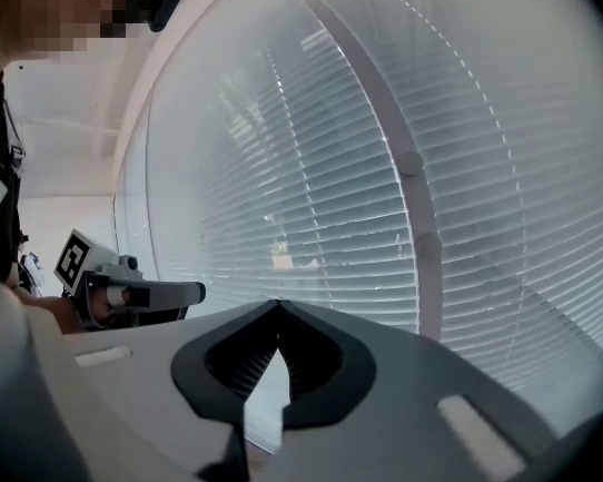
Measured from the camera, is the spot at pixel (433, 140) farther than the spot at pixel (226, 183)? no
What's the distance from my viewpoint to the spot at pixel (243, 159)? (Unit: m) 0.373 m
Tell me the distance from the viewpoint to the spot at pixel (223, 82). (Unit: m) 0.364 m
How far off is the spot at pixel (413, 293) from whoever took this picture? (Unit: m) 0.255 m
